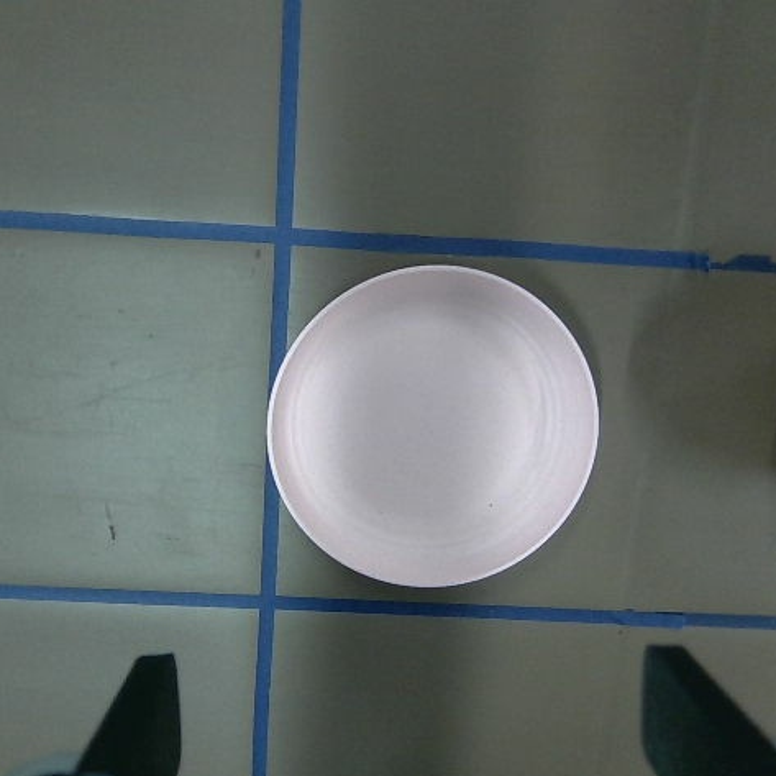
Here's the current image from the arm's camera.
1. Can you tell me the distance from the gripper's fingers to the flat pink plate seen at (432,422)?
roughly 0.320 m
